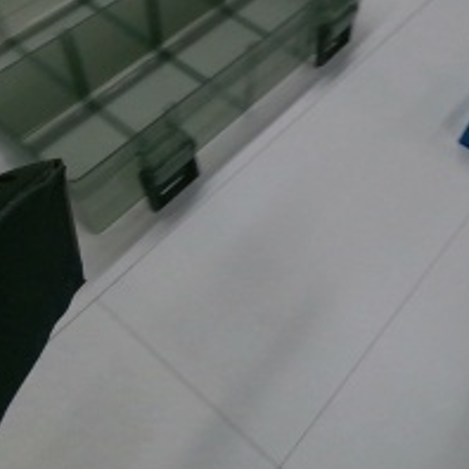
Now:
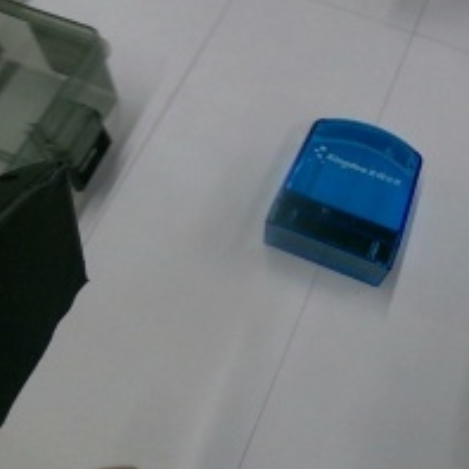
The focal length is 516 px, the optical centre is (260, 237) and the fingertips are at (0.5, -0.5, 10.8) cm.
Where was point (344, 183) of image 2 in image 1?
out of view
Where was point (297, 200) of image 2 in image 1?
out of view
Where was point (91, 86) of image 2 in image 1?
out of view
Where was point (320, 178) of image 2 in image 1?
out of view
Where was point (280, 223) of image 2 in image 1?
out of view
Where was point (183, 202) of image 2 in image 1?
[396, 98]
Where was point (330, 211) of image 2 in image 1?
out of view
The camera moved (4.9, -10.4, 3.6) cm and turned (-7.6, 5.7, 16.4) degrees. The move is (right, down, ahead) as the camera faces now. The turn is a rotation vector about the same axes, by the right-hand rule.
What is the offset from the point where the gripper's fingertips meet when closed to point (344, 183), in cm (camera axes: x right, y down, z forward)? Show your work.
Same point in image 1: out of view, so can't triangulate
Depth ≈ 20.3 cm
Right of the camera = (x - centre x) · depth / focal length = (344 - 260) · 20.3 / 516 = 3.3 cm
Down from the camera = (y - centre y) · depth / focal length = (183 - 237) · 20.3 / 516 = -2.1 cm
Offset = (right, down, depth) - fingertips = (3.3, -2.1, 20.3) - (0.5, -0.5, 10.8) = (2.8, -1.6, 9.5) cm
If I closed now, would that point be between the fingertips? no
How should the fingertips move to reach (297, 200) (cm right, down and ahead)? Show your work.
Same point in image 1: out of view, so can't triangulate
Depth ≈ 19.9 cm
Right of the camera = (x - centre x) · depth / focal length = (297 - 260) · 19.9 / 516 = 1.4 cm
Down from the camera = (y - centre y) · depth / focal length = (200 - 237) · 19.9 / 516 = -1.4 cm
Offset = (right, down, depth) - fingertips = (1.4, -1.4, 19.9) - (0.5, -0.5, 10.8) = (0.9, -0.9, 9.1) cm
If I closed now, would that point be between the fingertips? no
